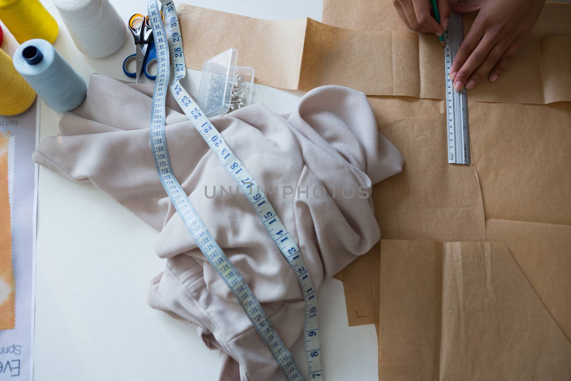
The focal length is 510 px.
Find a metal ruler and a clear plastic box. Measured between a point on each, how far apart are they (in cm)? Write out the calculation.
Metal ruler: pixel (455, 96), depth ~ 68.9 cm
Clear plastic box: pixel (224, 84), depth ~ 67.2 cm
Difference in the image plane ~ 31.4 cm
Depth difference = 68.9 - 67.2 = 1.7 cm
Distance = sqrt(difference in the image plane**2 + depth difference**2) = sqrt(31.4**2 + 1.7**2) = 31.4 cm
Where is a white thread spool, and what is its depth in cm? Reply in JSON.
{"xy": [50, 75], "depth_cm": 60.5}
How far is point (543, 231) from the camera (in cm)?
63.9
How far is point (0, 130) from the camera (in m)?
0.677
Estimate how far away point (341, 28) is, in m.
0.708
